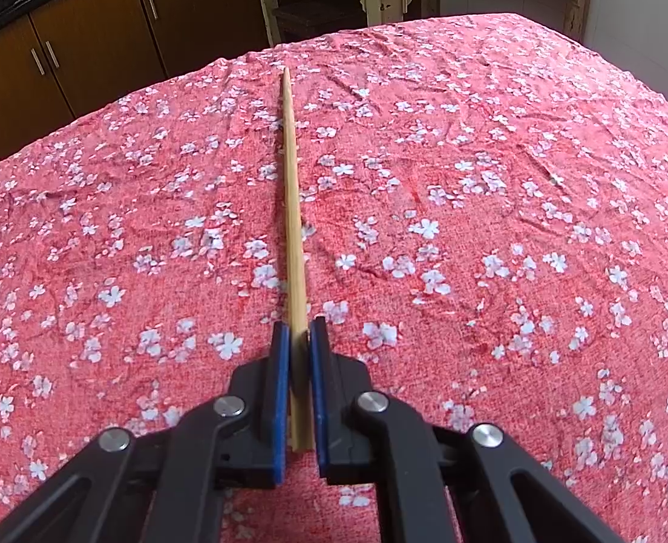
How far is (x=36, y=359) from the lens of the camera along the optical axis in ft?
0.40

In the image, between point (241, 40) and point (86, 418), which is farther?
point (241, 40)

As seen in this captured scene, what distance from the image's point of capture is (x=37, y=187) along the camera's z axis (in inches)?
7.61

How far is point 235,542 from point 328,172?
0.16 meters

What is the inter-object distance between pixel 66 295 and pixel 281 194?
0.12 m

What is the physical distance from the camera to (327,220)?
162 mm

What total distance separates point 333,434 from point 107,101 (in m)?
1.38

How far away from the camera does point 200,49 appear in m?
1.07

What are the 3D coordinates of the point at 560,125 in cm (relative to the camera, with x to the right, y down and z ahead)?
(15.9, -9.6, 20.7)

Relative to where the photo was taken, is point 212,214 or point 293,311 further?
point 212,214

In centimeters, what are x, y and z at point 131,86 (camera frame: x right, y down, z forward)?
(-69.2, -63.5, 103.1)

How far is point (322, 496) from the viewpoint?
0.10 meters

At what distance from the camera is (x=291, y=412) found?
113mm

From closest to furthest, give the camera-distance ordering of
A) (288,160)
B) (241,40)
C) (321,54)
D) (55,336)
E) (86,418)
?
(86,418) < (55,336) < (288,160) < (321,54) < (241,40)

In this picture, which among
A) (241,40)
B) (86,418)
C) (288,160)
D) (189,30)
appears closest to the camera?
(86,418)

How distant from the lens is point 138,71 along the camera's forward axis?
1.01 meters

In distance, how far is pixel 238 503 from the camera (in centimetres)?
9.6

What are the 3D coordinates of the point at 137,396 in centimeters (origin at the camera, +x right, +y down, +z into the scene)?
(-7.0, 4.7, 11.6)

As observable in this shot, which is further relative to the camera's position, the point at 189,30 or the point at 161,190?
the point at 189,30

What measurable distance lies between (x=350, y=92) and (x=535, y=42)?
0.855ft

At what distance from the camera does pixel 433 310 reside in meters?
0.13

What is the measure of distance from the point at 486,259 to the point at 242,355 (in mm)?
103

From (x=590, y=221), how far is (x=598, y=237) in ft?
0.04
